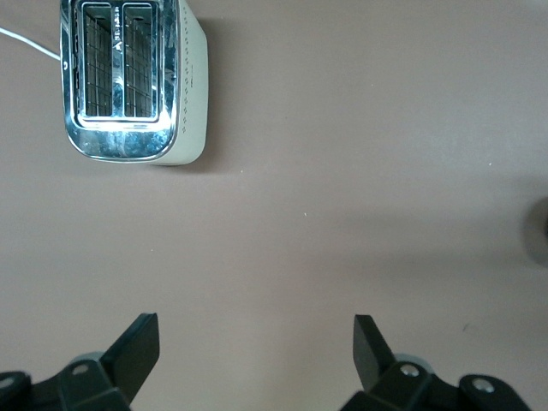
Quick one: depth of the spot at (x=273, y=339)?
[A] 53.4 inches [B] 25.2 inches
[B] 25.2 inches
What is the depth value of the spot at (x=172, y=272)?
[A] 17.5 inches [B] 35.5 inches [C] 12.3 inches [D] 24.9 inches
[D] 24.9 inches
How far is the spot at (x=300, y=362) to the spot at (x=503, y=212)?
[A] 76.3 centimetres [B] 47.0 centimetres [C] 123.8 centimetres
[B] 47.0 centimetres
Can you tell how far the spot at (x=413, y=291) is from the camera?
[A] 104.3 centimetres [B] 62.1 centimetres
[B] 62.1 centimetres
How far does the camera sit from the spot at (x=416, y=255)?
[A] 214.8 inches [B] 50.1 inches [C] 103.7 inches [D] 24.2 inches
[D] 24.2 inches
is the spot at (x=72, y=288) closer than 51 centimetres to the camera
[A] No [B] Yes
[A] No
